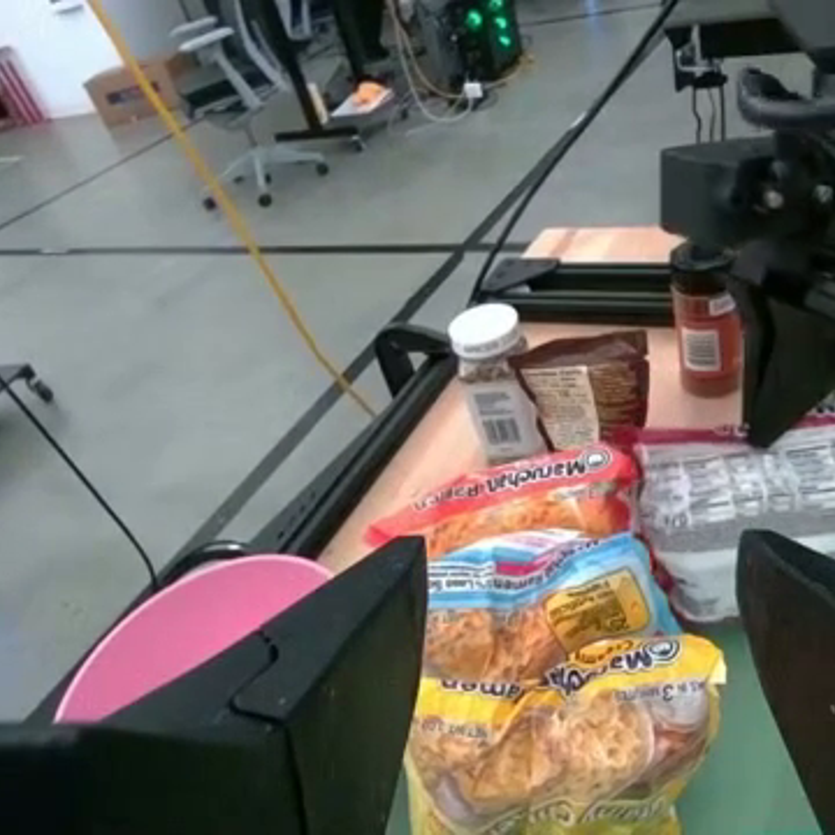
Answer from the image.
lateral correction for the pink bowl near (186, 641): left
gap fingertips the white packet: 249 millimetres
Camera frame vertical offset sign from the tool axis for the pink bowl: down
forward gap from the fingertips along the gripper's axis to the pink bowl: 239 millimetres
